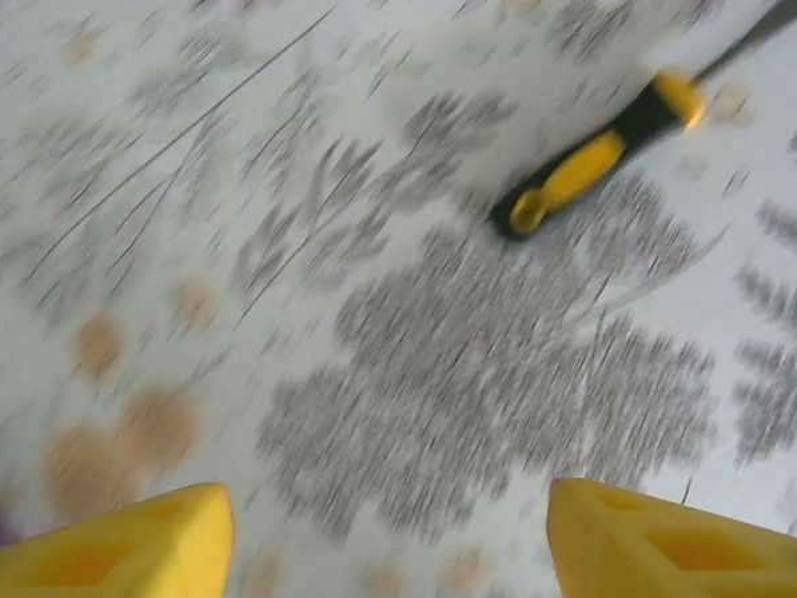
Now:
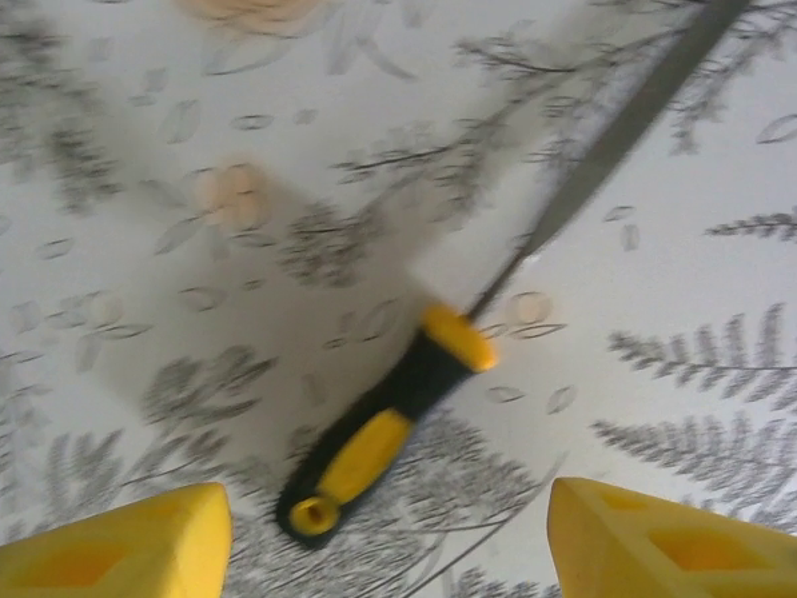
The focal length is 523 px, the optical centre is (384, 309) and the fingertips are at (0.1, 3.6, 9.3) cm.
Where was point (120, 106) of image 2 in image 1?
out of view
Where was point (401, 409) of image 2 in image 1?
[621, 132]
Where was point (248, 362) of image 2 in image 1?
[497, 104]
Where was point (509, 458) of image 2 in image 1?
[680, 223]
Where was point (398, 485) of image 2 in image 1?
[582, 234]
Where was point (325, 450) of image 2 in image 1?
[548, 166]
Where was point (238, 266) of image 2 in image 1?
[511, 34]
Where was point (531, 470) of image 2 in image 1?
[695, 237]
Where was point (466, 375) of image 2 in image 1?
[674, 124]
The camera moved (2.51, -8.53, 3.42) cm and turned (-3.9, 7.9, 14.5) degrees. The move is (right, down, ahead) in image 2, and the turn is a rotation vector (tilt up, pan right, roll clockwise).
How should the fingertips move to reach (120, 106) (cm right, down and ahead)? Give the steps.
Same point in image 1: out of view, so can't triangulate
Estimated depth ≈ 10.7 cm
Right of the camera = (x − centre x) × depth / focal length = (120 − 384) × 10.7 / 523 = -5.4 cm
Down from the camera = (y − centre y) × depth / focal length = (106 − 309) × 10.7 / 523 = -4.2 cm
Offset = (right, down, depth) − fingertips = (-5.4, -4.2, 10.7) − (0.1, 3.6, 9.3) = (-5.5, -7.8, 1.4) cm
Between the fingers? no
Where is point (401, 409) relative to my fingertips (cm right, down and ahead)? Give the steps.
Same point in image 1: (621, 132)
Lens distortion: small
Corrected for the turn = (621, 132) rotated by (3.9, -7.9, -14.5) degrees = (491, 56)
Disparity in y = 56 − 409 = -353 px
Pixels from centre = 56 − 309 = -253 px
Depth = (focal length × move down − pixels from centre × move ahead) / disparity = (523 × (-8.53) − (-253) × 3.42) / (-353) = (-4461.19 − (-865.26)) / (-353) = -3595.93 / (-353) = 10.2 cm
Right of the camera = (x − centre x) × depth / focal length = (401 − 384) × 10.2 / 523 = 0.3 cm
Down from the camera = (y − centre y) × depth / focal length = (409 − 309) × 10.2 / 523 = 2.0 cm
Offset = (right, down, depth) − fingertips = (0.3, 2.0, 10.2) − (0.1, 3.6, 9.3) = (0.2, -1.6, 0.9) cm
Between the fingers? maybe
